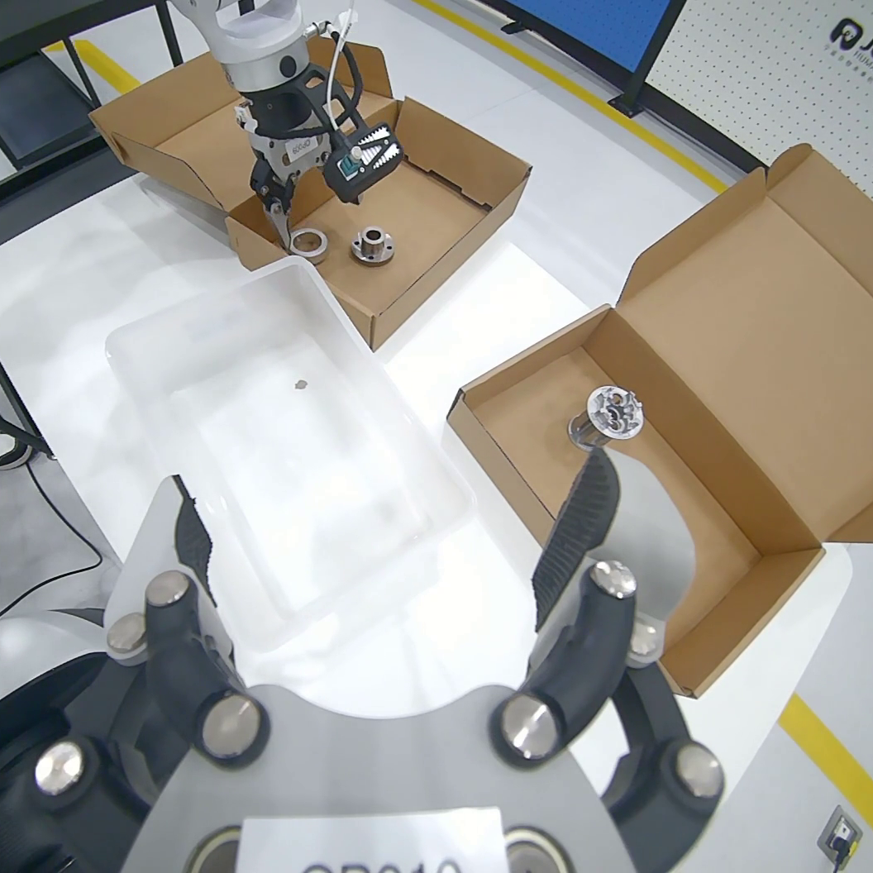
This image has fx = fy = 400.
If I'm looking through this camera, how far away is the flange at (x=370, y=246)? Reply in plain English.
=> 48.0 cm or so.
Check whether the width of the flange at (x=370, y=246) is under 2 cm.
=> No.
